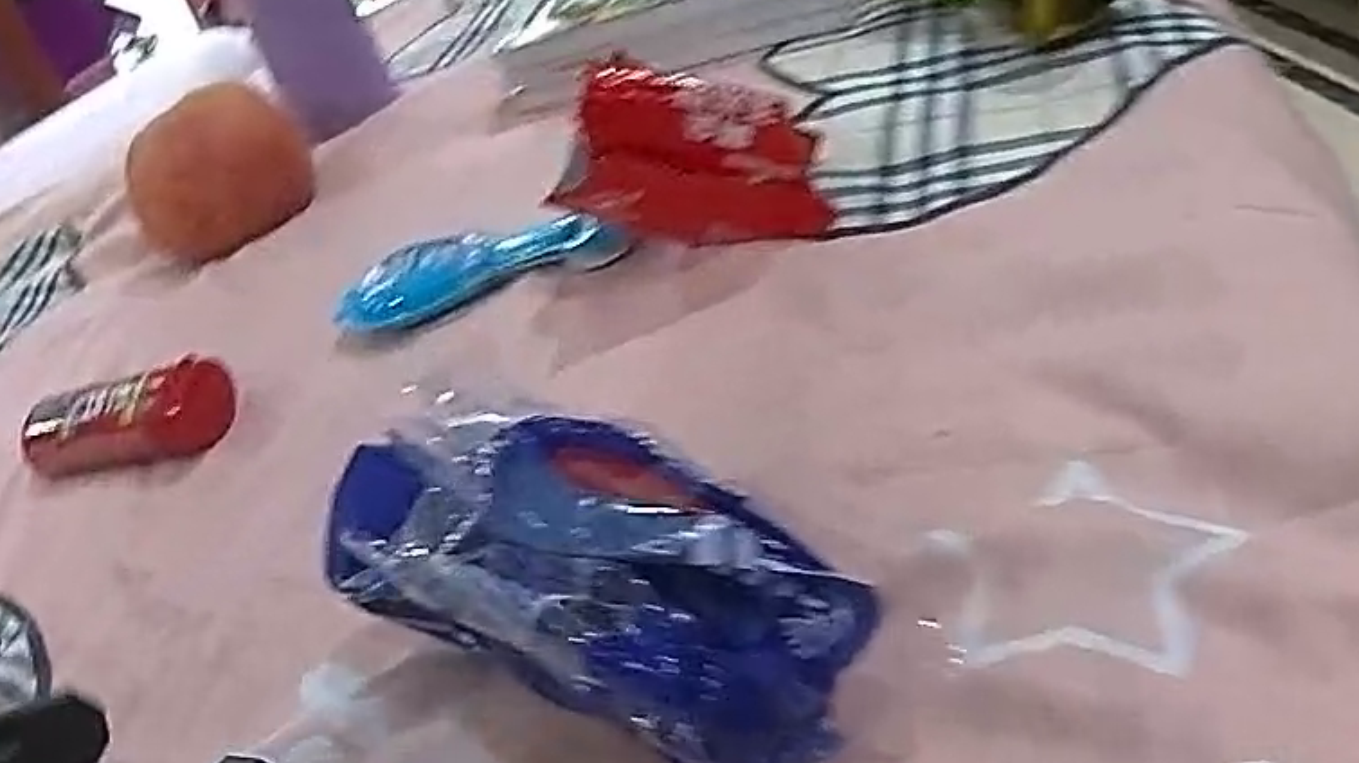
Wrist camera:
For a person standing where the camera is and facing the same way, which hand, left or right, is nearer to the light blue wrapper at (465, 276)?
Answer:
left
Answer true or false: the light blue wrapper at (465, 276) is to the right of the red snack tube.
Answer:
true
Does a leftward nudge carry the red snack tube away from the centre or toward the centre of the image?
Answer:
away from the centre
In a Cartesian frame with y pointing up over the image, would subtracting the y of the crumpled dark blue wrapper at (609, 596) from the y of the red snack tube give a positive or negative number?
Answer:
positive
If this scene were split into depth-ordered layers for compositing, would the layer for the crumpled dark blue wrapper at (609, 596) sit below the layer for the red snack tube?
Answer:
no
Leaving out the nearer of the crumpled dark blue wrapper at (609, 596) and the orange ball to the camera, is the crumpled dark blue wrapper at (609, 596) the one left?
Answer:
no
